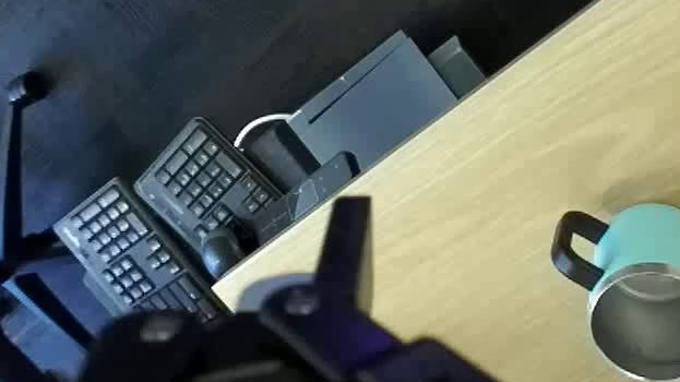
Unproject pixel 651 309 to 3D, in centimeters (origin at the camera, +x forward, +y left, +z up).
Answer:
(57.5, -22.9, -8.8)

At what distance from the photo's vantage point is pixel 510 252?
0.680m

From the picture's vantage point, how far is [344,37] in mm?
1589

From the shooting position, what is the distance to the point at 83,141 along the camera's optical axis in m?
1.929

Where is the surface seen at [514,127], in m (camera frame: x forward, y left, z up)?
(0.631, -0.141, 0.051)

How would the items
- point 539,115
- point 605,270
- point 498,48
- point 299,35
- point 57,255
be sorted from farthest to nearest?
point 57,255 > point 299,35 > point 498,48 > point 539,115 > point 605,270

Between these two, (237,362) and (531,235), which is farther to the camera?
(531,235)

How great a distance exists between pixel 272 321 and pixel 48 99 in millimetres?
1928

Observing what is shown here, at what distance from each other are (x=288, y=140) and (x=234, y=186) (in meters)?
0.087

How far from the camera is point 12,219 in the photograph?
1.900 m

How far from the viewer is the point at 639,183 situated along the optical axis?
61.1cm

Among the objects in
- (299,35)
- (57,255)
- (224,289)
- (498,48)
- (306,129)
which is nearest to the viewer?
(224,289)

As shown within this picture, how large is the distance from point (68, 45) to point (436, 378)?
1877mm

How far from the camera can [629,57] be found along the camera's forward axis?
573 mm

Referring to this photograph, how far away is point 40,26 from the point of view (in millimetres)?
1843

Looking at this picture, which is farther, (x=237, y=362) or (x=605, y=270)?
(x=605, y=270)

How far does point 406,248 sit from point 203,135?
37.8cm

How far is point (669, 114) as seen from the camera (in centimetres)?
57.9

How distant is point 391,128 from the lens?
1.214m

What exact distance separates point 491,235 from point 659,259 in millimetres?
178

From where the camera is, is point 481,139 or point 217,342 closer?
point 217,342

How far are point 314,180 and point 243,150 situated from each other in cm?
25.7

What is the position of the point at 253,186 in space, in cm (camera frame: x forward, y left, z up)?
(100.5, 10.3, 0.7)
